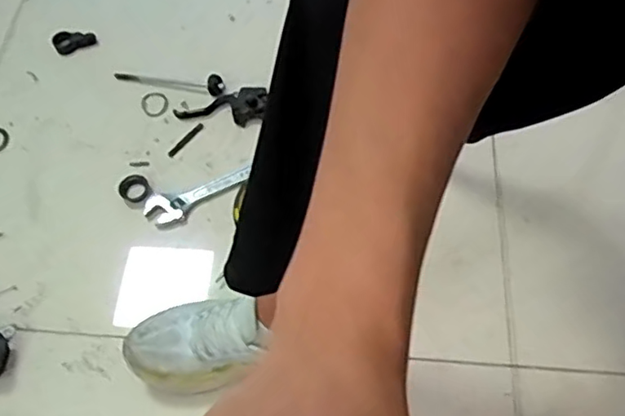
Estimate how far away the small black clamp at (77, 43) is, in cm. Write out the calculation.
Edge pixels: (54, 48), (93, 33)
True span ~ 7.0 cm
Span in the image = sqrt((93 - 54)**2 + (48 - 33)**2) = 42 px
Focal length ~ 600 px
Depth = focal length * true span / span in the image = 600 * 7.0 / 42 = 100.0 cm
